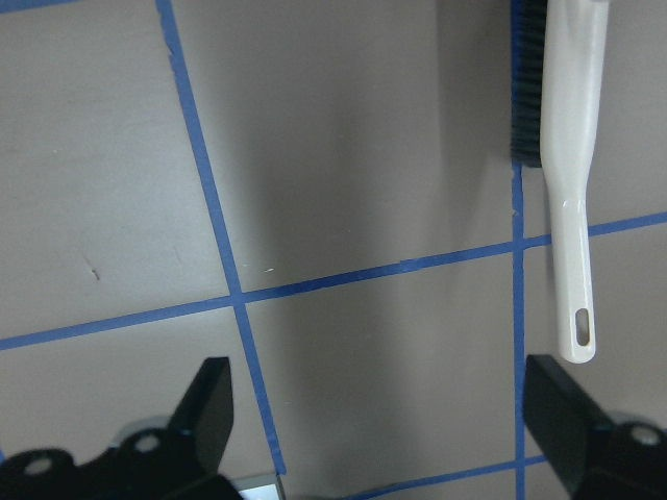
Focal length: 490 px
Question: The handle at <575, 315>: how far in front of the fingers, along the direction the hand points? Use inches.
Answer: approx. 7.4 in

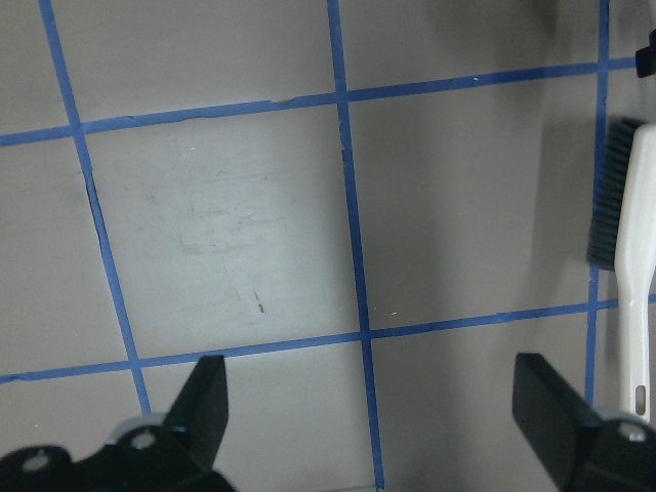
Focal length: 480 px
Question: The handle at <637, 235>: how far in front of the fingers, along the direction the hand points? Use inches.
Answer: approx. 10.8 in

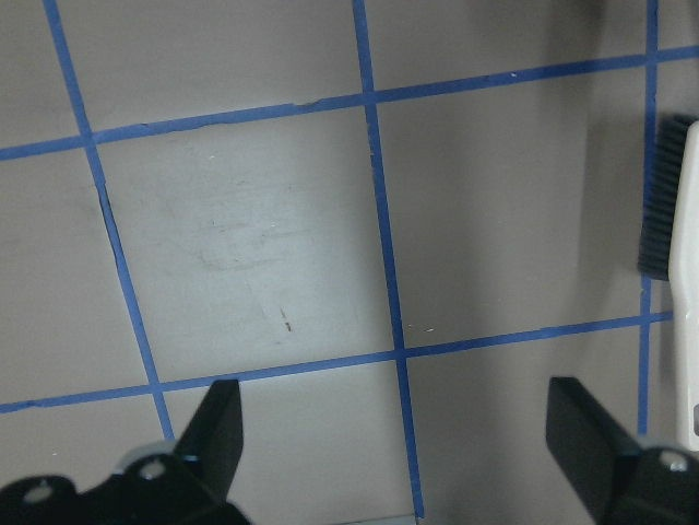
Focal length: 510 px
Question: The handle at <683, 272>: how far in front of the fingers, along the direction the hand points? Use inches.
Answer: approx. 10.7 in

